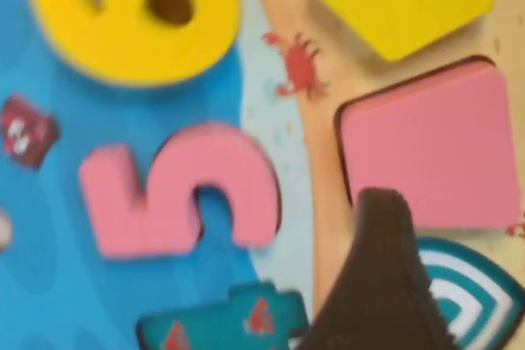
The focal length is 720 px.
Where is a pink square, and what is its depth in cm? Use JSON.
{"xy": [429, 138], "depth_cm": 14.2}
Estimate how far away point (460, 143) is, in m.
0.14
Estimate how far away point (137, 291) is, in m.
0.16
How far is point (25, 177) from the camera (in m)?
0.15
